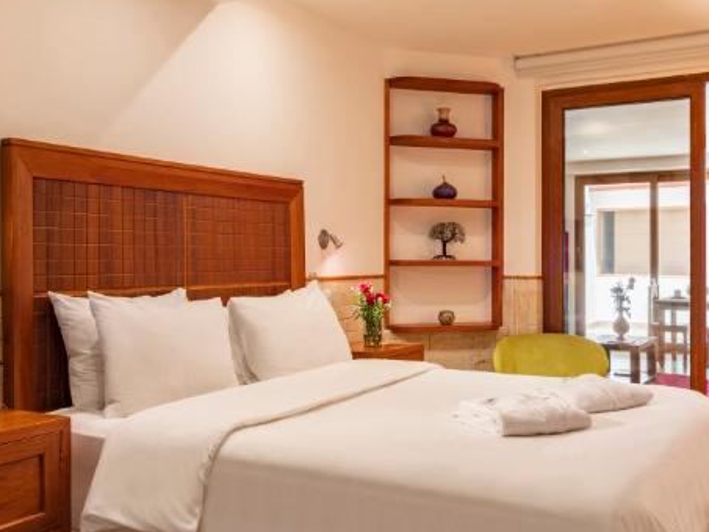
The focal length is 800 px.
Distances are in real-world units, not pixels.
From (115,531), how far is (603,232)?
3892 millimetres

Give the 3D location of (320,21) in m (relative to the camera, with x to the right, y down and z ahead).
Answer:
(-0.18, -1.37, 4.54)

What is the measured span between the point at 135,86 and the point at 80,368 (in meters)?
1.23

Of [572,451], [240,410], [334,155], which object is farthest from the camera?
[334,155]

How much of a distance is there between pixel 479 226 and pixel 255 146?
1854 mm

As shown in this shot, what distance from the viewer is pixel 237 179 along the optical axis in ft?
12.5

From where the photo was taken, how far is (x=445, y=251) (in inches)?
204

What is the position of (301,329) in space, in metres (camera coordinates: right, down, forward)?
(-0.23, 0.28, 3.53)

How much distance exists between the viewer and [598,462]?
1.95 m

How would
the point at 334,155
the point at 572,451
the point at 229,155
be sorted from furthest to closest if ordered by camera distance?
1. the point at 334,155
2. the point at 229,155
3. the point at 572,451

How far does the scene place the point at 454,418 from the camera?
2467 millimetres

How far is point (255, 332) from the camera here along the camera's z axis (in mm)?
3367

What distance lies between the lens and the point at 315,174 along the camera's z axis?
14.6ft

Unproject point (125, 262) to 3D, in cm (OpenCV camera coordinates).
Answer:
(-91, -1, 325)

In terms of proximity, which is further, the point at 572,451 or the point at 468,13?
the point at 468,13

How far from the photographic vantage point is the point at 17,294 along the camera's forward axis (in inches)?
112

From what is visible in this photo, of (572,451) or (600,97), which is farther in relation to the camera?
(600,97)

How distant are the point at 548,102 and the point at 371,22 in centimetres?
141

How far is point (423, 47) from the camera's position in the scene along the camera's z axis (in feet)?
16.8

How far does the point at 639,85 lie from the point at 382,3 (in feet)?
5.94

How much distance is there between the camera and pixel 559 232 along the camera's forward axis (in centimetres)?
529

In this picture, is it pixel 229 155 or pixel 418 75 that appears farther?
pixel 418 75

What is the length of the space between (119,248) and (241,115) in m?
1.05
